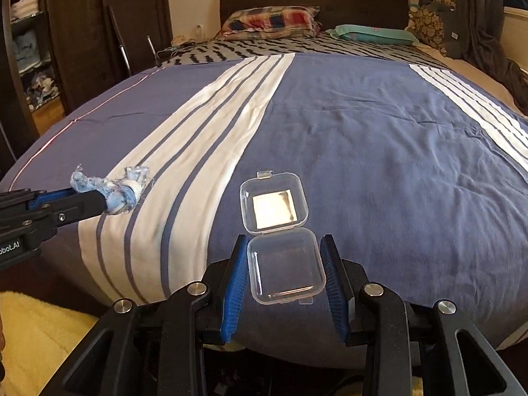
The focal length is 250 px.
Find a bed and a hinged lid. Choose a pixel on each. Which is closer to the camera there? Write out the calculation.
Bed: at (384, 141), depth ≈ 31.1 cm
Hinged lid: at (274, 204), depth ≈ 14.3 cm
Comparison: 14.3 < 31.1
Closer to the camera: hinged lid
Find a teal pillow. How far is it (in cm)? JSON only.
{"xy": [373, 33], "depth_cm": 125.6}
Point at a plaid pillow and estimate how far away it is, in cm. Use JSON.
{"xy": [271, 18], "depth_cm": 134.2}
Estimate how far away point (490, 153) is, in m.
0.30
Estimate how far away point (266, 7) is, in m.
1.56
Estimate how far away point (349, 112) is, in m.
0.40
